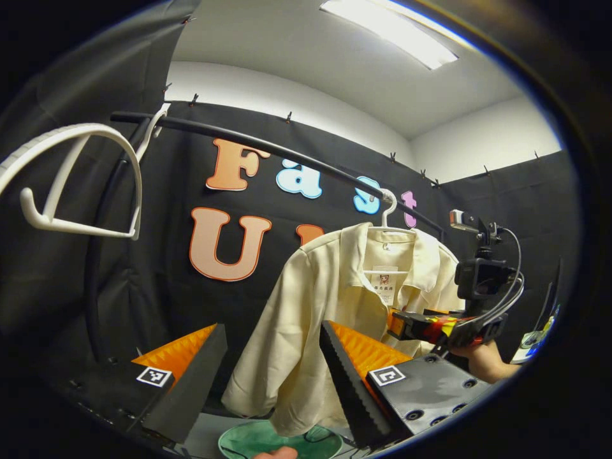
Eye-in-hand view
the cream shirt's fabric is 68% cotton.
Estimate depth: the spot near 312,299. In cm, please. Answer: ~38.0 centimeters
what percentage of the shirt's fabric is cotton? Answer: the shirt's fabric is 68% cotton.
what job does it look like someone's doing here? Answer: hanging up clothes on a rack
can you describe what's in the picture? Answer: a cream shirt hangs from a black rail in front of black curtains with colourful letters on them, with gripper jaws showing at the bottom and another hand-held device on the right.
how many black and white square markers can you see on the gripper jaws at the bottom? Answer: two
